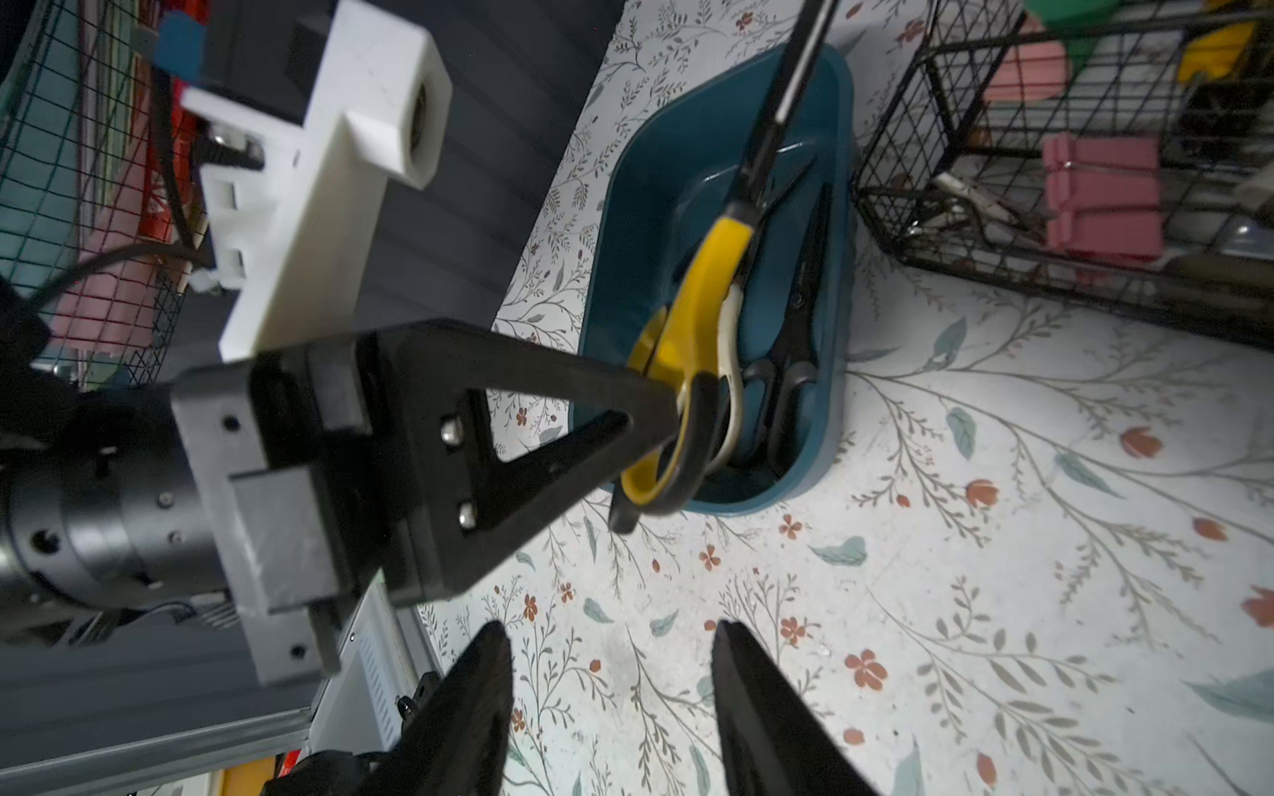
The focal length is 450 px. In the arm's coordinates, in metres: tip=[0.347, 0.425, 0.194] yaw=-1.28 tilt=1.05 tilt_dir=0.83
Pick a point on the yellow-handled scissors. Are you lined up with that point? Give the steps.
Yellow-handled scissors: at (674, 352)
Spot straight below the gripper: (862, 611)
Error right in the picture: about 0.006 m (measured parallel to the ground, though from here the point appears left of the landing spot)
Error up in the picture: about 0.069 m
Picture right, in the arm's axes = (cos(yaw), sin(yaw)) = (cos(-1.28), sin(-1.28)) = (0.287, -0.958)
Picture up, in the arm's axes = (-sin(yaw), cos(yaw)) = (0.958, 0.287)
Move = error right * picture right + error up * picture up = 0.006 * (0.287, -0.958) + 0.069 * (0.958, 0.287) = (0.068, 0.014) m
Goal = tip + move = (0.347, 0.425) + (0.068, 0.014) = (0.415, 0.439) m
Length of the move = sqrt(0.068^2 + 0.014^2) = 0.069 m
Lined up (within 0.02 m)? 0.069 >= 0.02, so no
